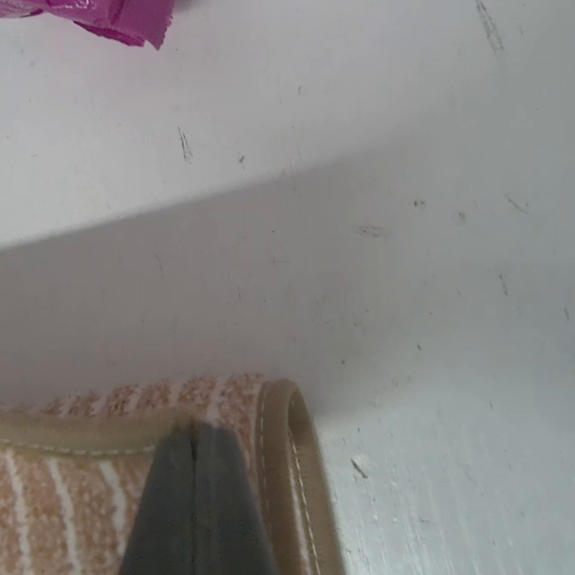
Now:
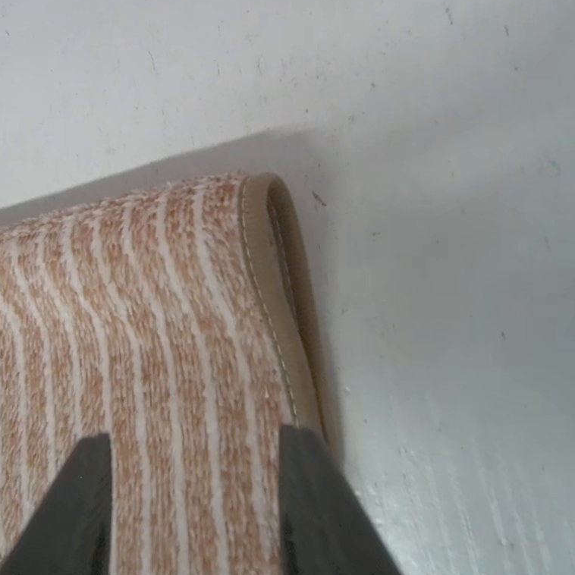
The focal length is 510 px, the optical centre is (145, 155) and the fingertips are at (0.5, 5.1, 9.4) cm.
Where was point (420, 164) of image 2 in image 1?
[472, 449]
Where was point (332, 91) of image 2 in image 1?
[372, 345]
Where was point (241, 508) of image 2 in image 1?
out of view
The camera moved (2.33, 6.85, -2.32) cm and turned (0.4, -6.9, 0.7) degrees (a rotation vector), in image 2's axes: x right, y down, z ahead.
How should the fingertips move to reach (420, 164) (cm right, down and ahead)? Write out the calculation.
Match in image 1: (472, 449)
Lens distortion: small
Corrected for the turn = (472, 449) rotated by (-0.4, 6.9, -0.7) degrees = (572, 477)
Parallax in y = 477 - 164 = 313 px
Pixels from centre = 477 - 155 = 322 px
Depth = (focal length * move down - pixels from centre * move ahead) / parallax = (510 * 6.85 - 322 * (-2.32)) / 313 = (3493.5 - (-747.04)) / 313 = 4240.54 / 313 = 13.5 cm
Right of the camera = (x - centre x) * depth / focal length = (420 - 145) * 13.5 / 510 = 7.3 cm
Down from the camera = (y - centre y) * depth / focal length = (164 - 155) * 13.5 / 510 = 0.2 cm
Offset = (right, down, depth) - fingertips = (7.3, 0.2, 13.5) - (0.5, 5.1, 9.4) = (6.8, -4.9, 4.1) cm
Is that point where the fingertips would close? no
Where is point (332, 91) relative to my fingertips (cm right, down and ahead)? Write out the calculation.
Match in image 1: (372, 345)
Lens distortion: small
Corrected for the turn = (372, 345) rotated by (-0.4, 6.9, -0.7) degrees = (453, 358)
Parallax in y = 358 - 91 = 267 px
Pixels from centre = 358 - 155 = 203 px
Depth = (focal length * move down - pixels from centre * move ahead) / parallax = (510 * 6.85 - 203 * (-2.32)) / 267 = (3493.5 - (-470.96)) / 267 = 3964.46 / 267 = 14.8 cm
Right of the camera = (x - centre x) * depth / focal length = (332 - 145) * 14.8 / 510 = 5.4 cm
Down from the camera = (y - centre y) * depth / focal length = (91 - 155) * 14.8 / 510 = -1.9 cm
Offset = (right, down, depth) - fingertips = (5.4, -1.9, 14.8) - (0.5, 5.1, 9.4) = (4.9, -7.0, 5.4) cm
Is that point where the fingertips would close? no
